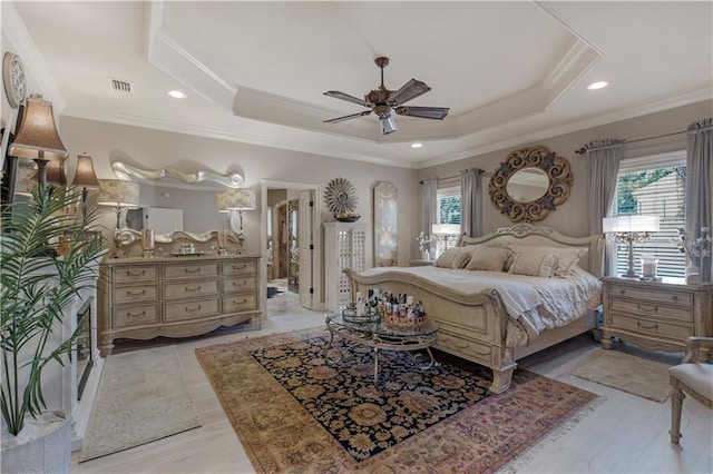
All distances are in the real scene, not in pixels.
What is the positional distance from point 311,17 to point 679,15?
258 centimetres

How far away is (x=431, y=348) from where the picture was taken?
3.66 m

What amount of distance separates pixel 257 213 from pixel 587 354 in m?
4.43

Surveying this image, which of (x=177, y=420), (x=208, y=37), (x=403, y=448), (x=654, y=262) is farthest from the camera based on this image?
(x=654, y=262)

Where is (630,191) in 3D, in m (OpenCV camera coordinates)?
(3.27, -0.54, 4.03)

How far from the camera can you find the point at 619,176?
4086mm

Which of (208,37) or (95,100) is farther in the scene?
(95,100)

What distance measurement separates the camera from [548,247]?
14.1ft

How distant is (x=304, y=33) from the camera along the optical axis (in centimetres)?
285

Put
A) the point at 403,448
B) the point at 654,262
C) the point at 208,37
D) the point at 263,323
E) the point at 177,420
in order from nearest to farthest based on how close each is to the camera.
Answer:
the point at 403,448, the point at 177,420, the point at 208,37, the point at 654,262, the point at 263,323

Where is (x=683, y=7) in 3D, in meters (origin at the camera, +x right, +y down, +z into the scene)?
(2.15, -1.51, 2.22)

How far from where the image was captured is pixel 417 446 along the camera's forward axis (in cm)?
203

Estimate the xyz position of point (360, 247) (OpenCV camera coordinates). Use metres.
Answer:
(0.07, 0.18, 5.88)

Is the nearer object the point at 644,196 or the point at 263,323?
the point at 644,196

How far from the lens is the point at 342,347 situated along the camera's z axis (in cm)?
373

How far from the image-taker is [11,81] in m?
2.33

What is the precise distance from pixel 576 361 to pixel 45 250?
4.29 metres

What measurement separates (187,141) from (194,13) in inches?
86.2

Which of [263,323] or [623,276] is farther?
[263,323]

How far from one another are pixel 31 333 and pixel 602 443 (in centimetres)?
340

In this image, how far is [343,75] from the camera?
3562 mm

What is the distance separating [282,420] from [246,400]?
0.44 metres

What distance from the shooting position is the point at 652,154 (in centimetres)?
378
